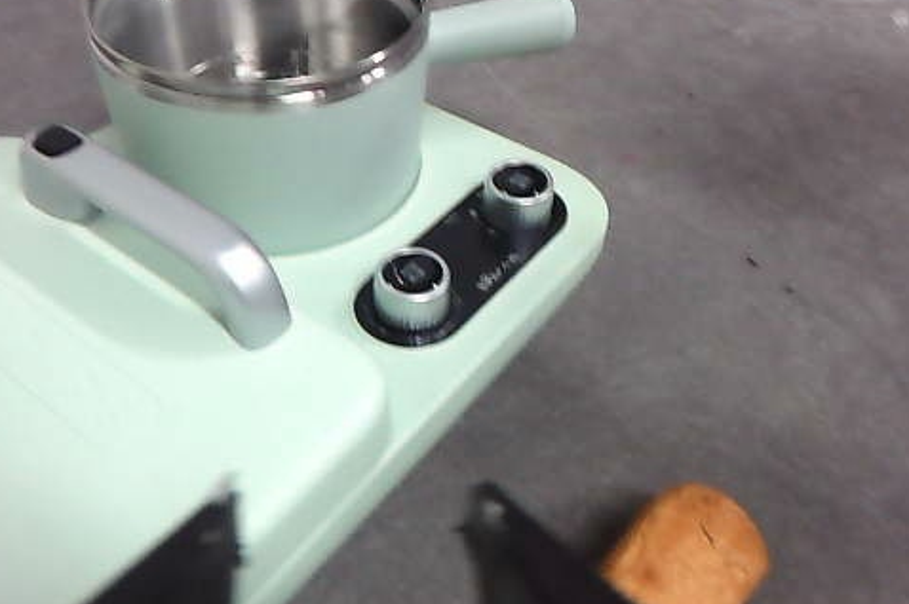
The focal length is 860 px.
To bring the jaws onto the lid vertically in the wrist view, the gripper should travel 6.0cm up.
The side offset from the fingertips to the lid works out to 4.6cm to the left.
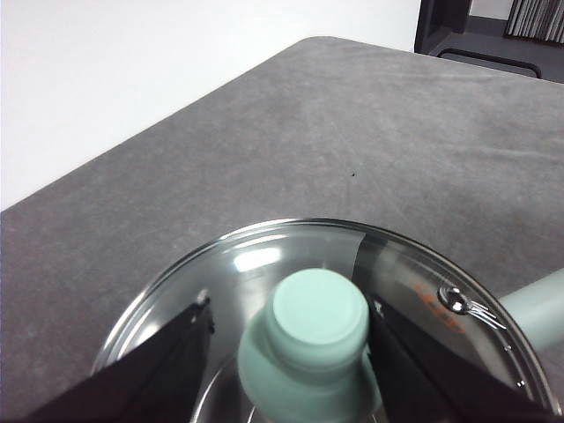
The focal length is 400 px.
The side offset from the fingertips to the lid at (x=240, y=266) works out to 2.4cm to the left.
